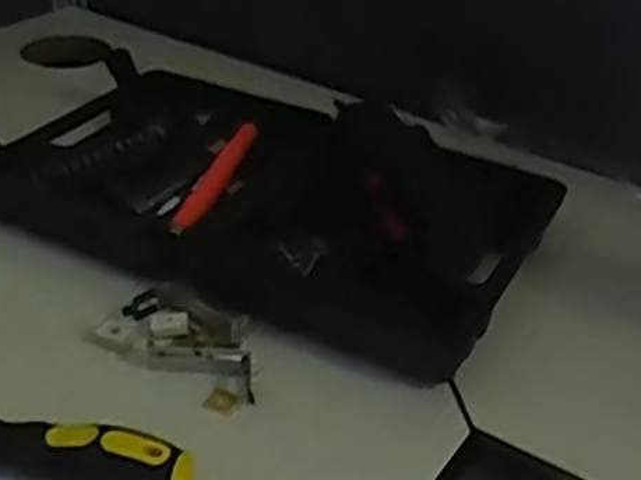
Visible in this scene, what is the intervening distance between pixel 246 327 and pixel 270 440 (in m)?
0.073

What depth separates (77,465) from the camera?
1.257 ft

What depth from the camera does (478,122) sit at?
0.690m

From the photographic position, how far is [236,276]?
0.503 metres

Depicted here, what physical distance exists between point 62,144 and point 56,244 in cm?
9.4

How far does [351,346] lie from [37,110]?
36.8 cm

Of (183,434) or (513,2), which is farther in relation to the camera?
(513,2)

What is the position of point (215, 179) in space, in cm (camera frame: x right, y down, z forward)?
(-6.7, -3.9, 57.4)

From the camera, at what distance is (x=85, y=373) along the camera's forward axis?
0.456 meters

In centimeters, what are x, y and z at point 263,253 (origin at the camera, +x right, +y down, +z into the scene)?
(-3.4, 0.8, 53.2)

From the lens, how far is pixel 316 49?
0.864 m

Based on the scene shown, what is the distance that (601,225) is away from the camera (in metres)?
0.587

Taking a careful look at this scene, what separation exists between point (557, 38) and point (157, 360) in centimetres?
36.6

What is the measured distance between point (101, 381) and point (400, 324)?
0.156m

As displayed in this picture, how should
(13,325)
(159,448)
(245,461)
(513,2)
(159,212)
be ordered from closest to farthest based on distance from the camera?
(159,448), (245,461), (13,325), (159,212), (513,2)

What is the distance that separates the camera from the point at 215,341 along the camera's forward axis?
47.3 cm

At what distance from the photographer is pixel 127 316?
484mm

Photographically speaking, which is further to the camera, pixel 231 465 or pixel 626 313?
pixel 626 313

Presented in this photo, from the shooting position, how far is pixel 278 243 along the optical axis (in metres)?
0.542

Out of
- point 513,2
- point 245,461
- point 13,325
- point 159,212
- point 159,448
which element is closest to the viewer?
point 159,448

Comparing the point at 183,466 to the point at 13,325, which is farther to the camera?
the point at 13,325

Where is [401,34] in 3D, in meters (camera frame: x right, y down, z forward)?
(0.068, -0.174, 0.757)
